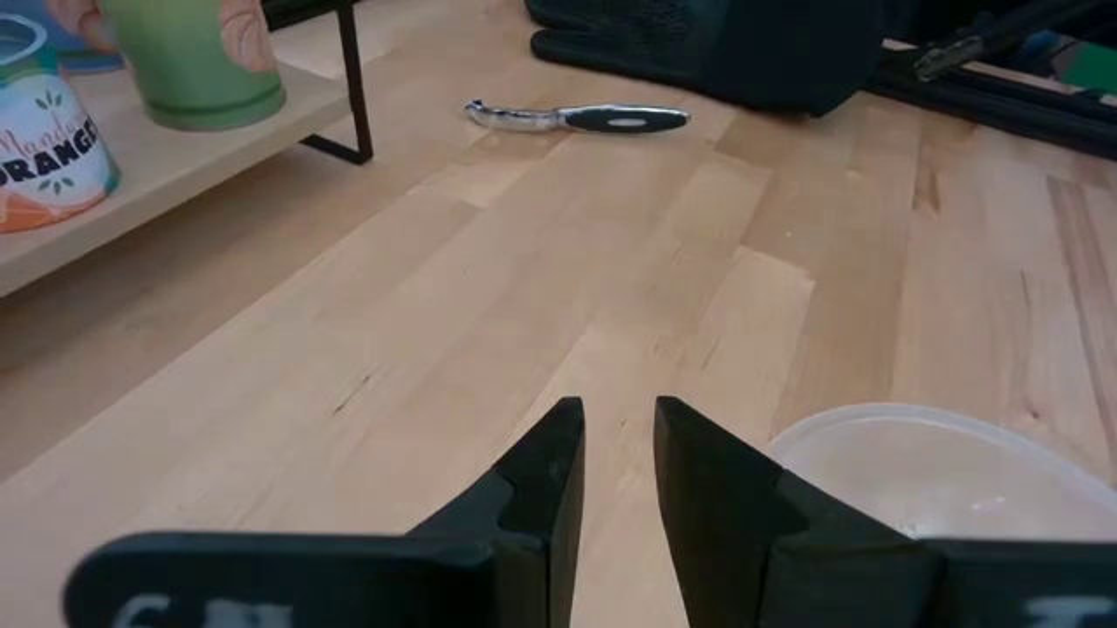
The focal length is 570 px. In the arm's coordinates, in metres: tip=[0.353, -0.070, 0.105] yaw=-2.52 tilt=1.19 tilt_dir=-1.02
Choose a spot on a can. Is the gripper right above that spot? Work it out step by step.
Can: at (60, 173)
Spot straight below the gripper: (541, 622)
Error right in the image: about -0.198 m
Error up in the image: about 0.127 m
Image right, in the arm's axes = (cos(yaw), sin(yaw)) = (cos(-2.52), sin(-2.52)) = (-0.813, -0.582)
Image up, in the arm's axes = (-sin(yaw), cos(yaw)) = (0.582, -0.813)
Move = error right * image right + error up * image up = -0.198 * (-0.813, -0.582) + 0.127 * (0.582, -0.813) = (0.235, 0.012) m
Target = tip + move = (0.353, -0.070) + (0.235, 0.012) = (0.588, -0.058) m
Distance to move = sqrt(0.235^2 + 0.012^2) = 0.235 m
Lined up (within 0.02 m)? 0.235 >= 0.02, so no
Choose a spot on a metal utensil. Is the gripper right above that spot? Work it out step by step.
Metal utensil: at (606, 119)
Spot straight below the gripper: (541, 622)
Error right in the image: about 0.032 m
Error up in the image: about 0.326 m
Image right, in the arm's axes = (cos(yaw), sin(yaw)) = (cos(-2.52), sin(-2.52)) = (-0.813, -0.582)
Image up, in the arm's axes = (-sin(yaw), cos(yaw)) = (0.582, -0.813)
Move = error right * image right + error up * image up = 0.032 * (-0.813, -0.582) + 0.326 * (0.582, -0.813) = (0.164, -0.284) m
Target = tip + move = (0.353, -0.070) + (0.164, -0.284) = (0.517, -0.354) m
Distance to move = sqrt(0.164^2 + (-0.284)^2) = 0.328 m
Lined up (within 0.02 m)? 0.328 >= 0.02, so no
